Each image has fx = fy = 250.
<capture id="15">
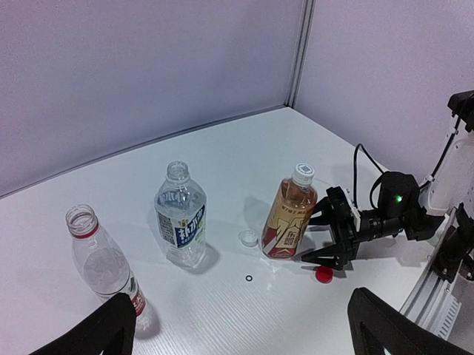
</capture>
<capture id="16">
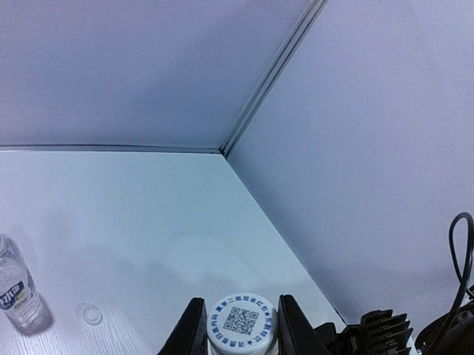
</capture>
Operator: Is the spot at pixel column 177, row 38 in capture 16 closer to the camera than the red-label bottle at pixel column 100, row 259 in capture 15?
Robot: no
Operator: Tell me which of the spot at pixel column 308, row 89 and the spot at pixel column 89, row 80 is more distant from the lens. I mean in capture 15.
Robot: spot at pixel column 308, row 89
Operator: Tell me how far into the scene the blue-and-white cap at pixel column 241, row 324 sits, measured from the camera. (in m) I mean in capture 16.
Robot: 0.071
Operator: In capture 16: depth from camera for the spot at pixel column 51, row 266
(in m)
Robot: 0.337
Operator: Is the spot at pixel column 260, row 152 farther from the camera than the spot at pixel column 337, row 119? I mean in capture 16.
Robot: yes
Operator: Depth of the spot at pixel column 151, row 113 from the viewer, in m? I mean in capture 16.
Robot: 0.626
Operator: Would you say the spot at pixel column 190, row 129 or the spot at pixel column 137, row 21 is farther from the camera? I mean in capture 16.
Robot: spot at pixel column 190, row 129
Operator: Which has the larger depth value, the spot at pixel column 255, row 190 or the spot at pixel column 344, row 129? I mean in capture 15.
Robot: spot at pixel column 344, row 129
